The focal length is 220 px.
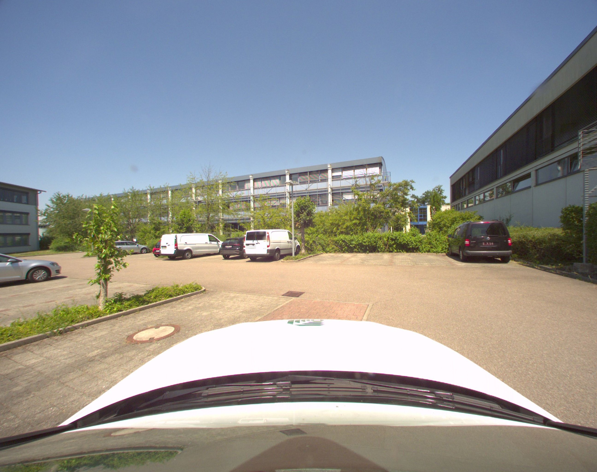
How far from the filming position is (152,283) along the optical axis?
8.35 metres

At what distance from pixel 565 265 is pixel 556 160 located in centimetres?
775

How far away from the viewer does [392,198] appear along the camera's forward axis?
1871cm

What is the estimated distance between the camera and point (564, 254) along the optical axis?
826 centimetres

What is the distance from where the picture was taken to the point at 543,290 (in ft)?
17.7

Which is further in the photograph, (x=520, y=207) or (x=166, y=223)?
(x=166, y=223)

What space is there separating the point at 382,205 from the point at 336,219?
4.23 metres

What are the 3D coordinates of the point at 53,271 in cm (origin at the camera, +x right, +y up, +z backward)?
(-1102, -161, -989)

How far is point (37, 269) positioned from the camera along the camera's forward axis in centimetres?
946

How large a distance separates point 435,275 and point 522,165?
14.1 metres

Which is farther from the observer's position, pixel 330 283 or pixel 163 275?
pixel 163 275

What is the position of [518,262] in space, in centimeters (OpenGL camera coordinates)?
(892, -115, -924)

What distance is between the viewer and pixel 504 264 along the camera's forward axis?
29.1 ft

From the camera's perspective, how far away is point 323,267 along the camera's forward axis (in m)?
10.1

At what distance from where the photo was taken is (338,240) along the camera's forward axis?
16532mm

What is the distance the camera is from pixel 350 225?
55.1 ft

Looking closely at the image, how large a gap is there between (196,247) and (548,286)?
18.2 m

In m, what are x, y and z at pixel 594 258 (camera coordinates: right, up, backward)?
(8.53, -0.69, -6.54)

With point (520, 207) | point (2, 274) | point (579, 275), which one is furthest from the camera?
point (520, 207)

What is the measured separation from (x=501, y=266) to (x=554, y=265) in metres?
1.41

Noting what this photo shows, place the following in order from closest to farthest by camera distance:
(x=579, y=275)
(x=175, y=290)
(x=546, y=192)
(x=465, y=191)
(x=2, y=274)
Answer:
(x=175, y=290), (x=579, y=275), (x=2, y=274), (x=546, y=192), (x=465, y=191)

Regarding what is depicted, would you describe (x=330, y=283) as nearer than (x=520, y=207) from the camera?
Yes

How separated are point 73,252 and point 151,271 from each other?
33.2 m
